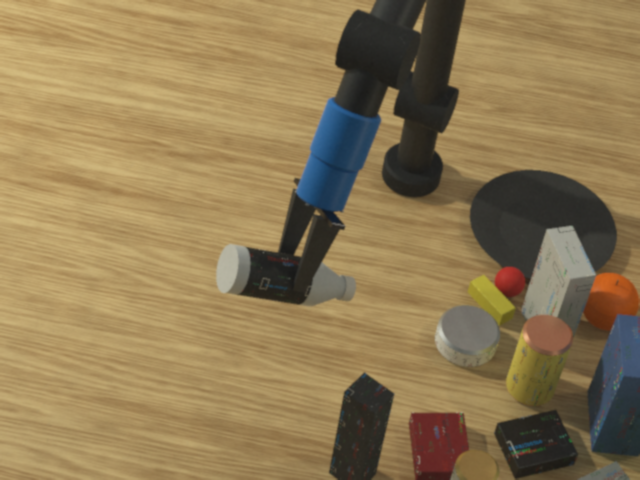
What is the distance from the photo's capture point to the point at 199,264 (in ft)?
7.162

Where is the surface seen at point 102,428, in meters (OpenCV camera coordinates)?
(-0.277, 0.240, 1.992)

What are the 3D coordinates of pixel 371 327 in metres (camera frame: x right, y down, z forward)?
(0.071, 0.120, 2.140)

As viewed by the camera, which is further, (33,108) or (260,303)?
(33,108)

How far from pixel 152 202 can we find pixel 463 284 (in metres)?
0.461

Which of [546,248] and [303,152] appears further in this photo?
[303,152]

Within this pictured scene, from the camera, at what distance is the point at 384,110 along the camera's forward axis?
2.419 metres

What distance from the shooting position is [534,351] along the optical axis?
1.994m

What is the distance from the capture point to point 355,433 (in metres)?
1.883

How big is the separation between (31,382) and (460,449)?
561 mm

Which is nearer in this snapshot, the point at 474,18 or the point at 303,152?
the point at 303,152

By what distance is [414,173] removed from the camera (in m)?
2.288

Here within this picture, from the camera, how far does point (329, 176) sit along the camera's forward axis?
68.20 inches

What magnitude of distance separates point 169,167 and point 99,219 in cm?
14.3

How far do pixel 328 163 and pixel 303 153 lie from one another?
619mm

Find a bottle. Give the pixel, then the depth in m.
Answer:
(277, 277), 1.769 m

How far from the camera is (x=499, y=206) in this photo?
7.547ft

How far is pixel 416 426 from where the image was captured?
2.009 m

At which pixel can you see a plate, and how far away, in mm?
[535, 208], 2309 mm
